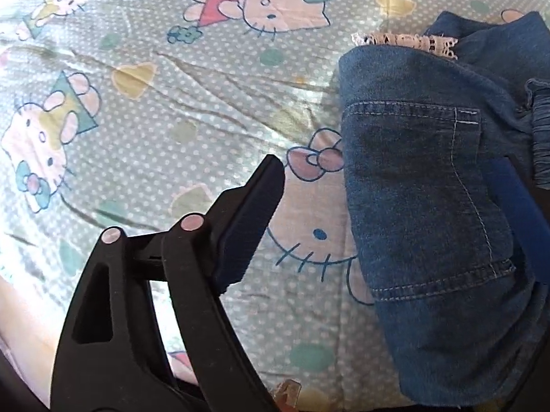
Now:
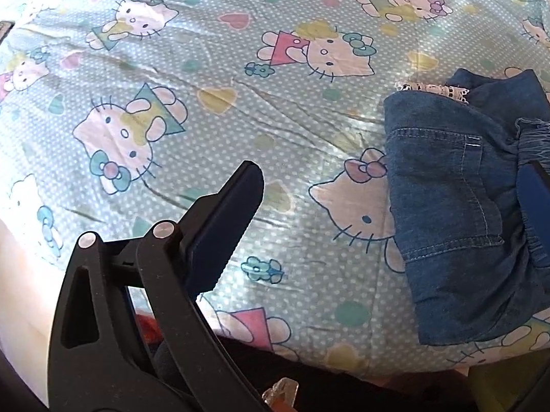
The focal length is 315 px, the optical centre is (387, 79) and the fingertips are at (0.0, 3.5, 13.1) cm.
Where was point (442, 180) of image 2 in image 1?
[424, 177]
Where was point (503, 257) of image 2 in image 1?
[514, 291]
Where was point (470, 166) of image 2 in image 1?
[464, 154]
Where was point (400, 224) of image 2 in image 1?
[363, 249]
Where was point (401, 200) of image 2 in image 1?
[363, 214]
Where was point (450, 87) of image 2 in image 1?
[431, 36]
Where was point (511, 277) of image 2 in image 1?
[525, 316]
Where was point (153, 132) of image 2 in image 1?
[67, 132]
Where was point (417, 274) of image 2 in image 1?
[390, 320]
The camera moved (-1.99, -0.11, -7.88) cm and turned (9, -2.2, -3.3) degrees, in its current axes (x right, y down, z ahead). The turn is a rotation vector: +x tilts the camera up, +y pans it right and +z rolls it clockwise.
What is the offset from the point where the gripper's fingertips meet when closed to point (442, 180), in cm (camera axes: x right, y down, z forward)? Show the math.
In image 1: (424, 177)
Lens distortion: small
Corrected for the turn = (424, 177) rotated by (-9, 2.2, 3.3) degrees = (432, 238)
Parallax in y = 238 - 180 = 58 px
Pixels from centre = 238 - 79 = 159 px
Depth = (focal length * move down - pixels from centre * move ahead) / parallax = (315 * (-0.11) - 159 * (-7.88)) / 58 = (-34.65 - (-1252.92)) / 58 = 1218.27 / 58 = 21.0 cm
Right of the camera ≈ 3.9 cm
Down from the camera ≈ 7.0 cm
Offset = (right, down, depth) - fingertips = (3.9, 7.0, 21.0) - (0.0, 3.5, 13.1) = (3.9, 3.5, 7.9) cm
Would the fingertips close on that exact spot? no
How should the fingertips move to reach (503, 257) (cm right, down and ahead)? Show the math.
In image 1: (514, 291)
Lens distortion: too large to triangulate
Depth ≈ 16.9 cm
Right of the camera ≈ 7.4 cm
Down from the camera ≈ 11.5 cm
Offset = (right, down, depth) - fingertips = (7.4, 11.5, 16.9) - (0.0, 3.5, 13.1) = (7.4, 8.0, 3.8) cm
Would the fingertips close on that exact spot? no
